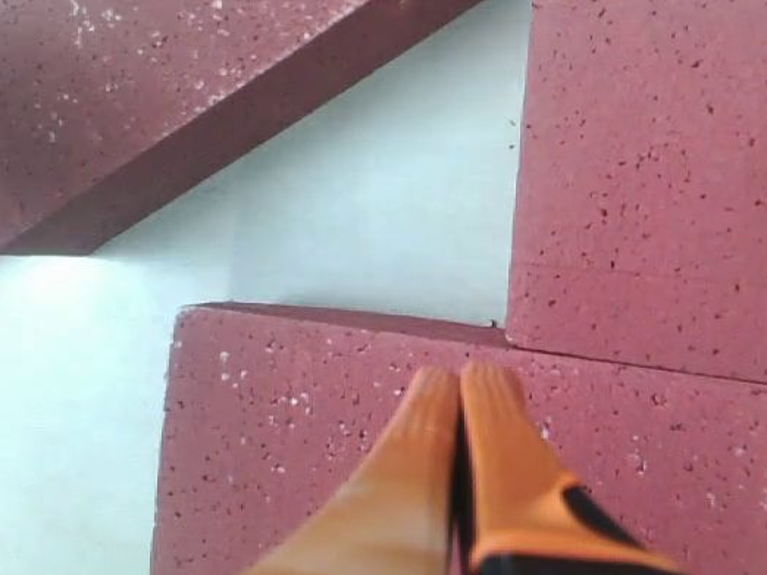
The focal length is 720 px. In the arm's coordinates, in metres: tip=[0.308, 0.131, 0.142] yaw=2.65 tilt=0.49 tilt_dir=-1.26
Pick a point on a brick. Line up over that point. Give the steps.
Brick: at (290, 21)
Where the gripper would land: (582, 325)
Gap right in the image ≈ -0.105 m
Gap up in the image ≈ 0.099 m
Image right, in the arm's axes = (cos(yaw), sin(yaw)) = (cos(2.65), sin(2.65)) = (-0.882, 0.472)
Image up, in the arm's axes = (-sin(yaw), cos(yaw)) = (-0.472, -0.882)
Move = gap right · image right + gap up · image up = -0.105 · (-0.882, 0.472) + 0.099 · (-0.472, -0.882) = (0.046, -0.137) m
New position = tip + move = (0.308, 0.131) + (0.046, -0.137) = (0.354, -0.006) m
Length of the move = √(0.046² + (-0.137)²) = 0.145 m
Already lined up (within 0.02 m)? 0.145 ≥ 0.02, so no
